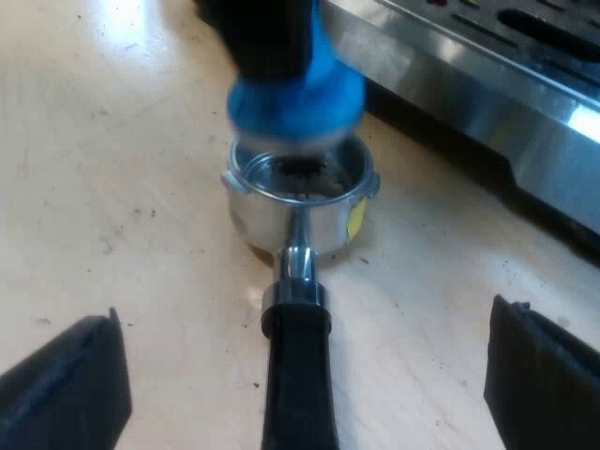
The yellow tag at (355, 217) is how far from the camera (cm)? No need to be exact.
about 23cm
The spot at (140, 339) is how far from the camera (cm)? No need to be exact.
about 22cm
The blue tamper at (295, 88) is how far from the camera (cm)? No need to be exact.
about 19cm
The spot at (494, 136) is how far from the camera (cm)? No need to be exact.
about 26cm
The spot at (551, 409) is how far from the camera (cm)? No need to be exact.
about 9cm
The spot at (290, 205) is how far from the camera (cm)? No need to be exact.
about 21cm
Give an estimate of the distance between the yellow tag at (355, 217) and the blue tamper at (295, 88). (in cm) No need to be exact.
about 7cm
how far away is the spot at (383, 265) from the camera in this shot
(in cm) No need to be exact.
about 25cm
